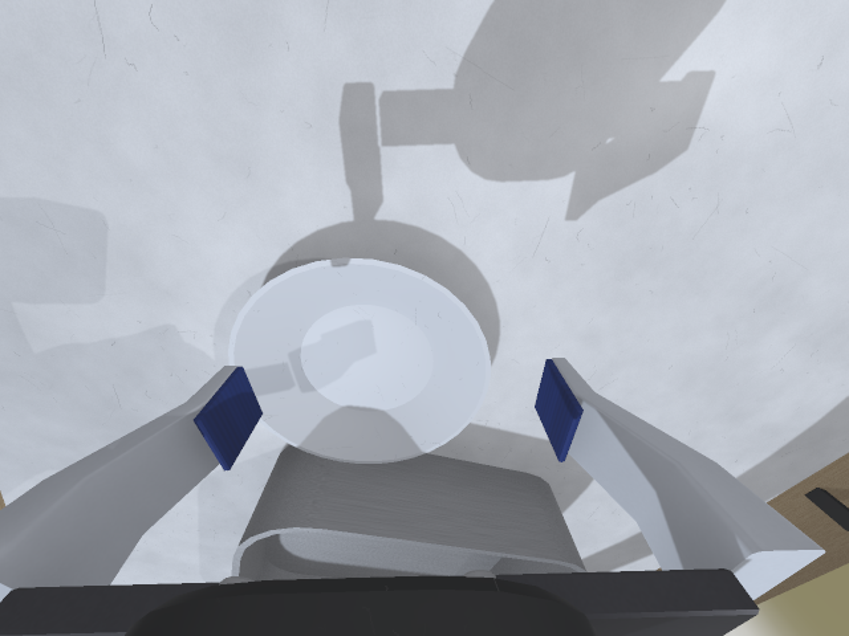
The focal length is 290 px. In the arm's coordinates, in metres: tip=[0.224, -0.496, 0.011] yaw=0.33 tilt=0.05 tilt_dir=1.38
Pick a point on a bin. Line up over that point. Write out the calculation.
Bin: at (405, 514)
Spot straight below the gripper: (402, 300)
Offset right in the picture ≈ -0.004 m
Offset up in the picture ≈ -0.142 m
Picture right, in the arm's axes = (cos(yaw), sin(yaw)) = (cos(0.33), sin(0.33)) = (0.946, 0.324)
Picture up, in the arm's axes = (-sin(yaw), cos(yaw)) = (-0.324, 0.946)
Move = offset right * picture right + offset up * picture up = -0.004 * (0.946, 0.324) + (-0.142) * (-0.324, 0.946) = (0.042, -0.136) m
New position = tip + move = (0.224, -0.496) + (0.042, -0.136) = (0.266, -0.632) m
Length of the move = sqrt(0.042^2 + (-0.136)^2) = 0.142 m
Lined up already (within 0.02 m)? 0.142 >= 0.02, so no
